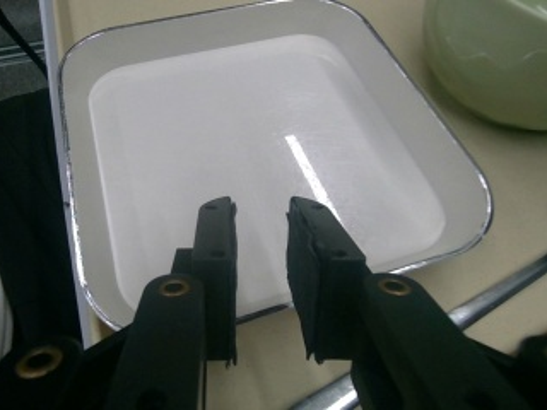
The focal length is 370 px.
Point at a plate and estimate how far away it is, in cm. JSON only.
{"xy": [252, 110], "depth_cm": 18.1}
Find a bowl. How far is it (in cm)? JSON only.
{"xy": [517, 58], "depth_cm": 14.2}
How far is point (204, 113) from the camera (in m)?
0.180
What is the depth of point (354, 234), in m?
0.150
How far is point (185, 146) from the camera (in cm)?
17.0
